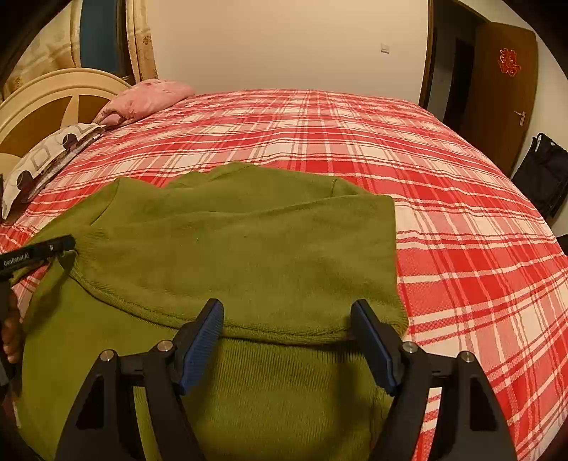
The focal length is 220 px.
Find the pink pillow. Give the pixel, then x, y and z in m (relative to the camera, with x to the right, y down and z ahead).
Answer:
(149, 97), at (-0.692, -0.737, 0.749)

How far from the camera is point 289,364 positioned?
11.6cm

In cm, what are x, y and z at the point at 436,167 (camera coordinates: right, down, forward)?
(28.2, -14.2, 32.1)

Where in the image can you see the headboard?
(46, 95)

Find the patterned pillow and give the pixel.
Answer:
(49,156)

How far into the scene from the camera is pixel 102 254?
17.7 centimetres

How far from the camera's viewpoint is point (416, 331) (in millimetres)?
132

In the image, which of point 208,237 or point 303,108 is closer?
point 208,237

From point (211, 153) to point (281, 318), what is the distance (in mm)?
333

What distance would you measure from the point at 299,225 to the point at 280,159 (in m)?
0.159

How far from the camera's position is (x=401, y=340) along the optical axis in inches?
2.91

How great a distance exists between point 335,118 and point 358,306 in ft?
1.732

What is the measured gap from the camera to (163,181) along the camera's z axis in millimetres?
298

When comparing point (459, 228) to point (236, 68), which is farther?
point (236, 68)

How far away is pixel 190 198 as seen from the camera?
0.227m

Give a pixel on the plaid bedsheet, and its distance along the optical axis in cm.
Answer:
[461,220], 22.4 cm

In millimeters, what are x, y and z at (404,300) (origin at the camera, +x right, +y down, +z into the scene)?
(95, 46, 152)

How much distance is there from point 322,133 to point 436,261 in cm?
32.1

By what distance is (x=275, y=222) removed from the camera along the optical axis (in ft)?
0.650

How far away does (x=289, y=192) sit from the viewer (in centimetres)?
22.8

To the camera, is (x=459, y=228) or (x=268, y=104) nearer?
(x=459, y=228)

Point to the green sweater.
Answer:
(248,241)
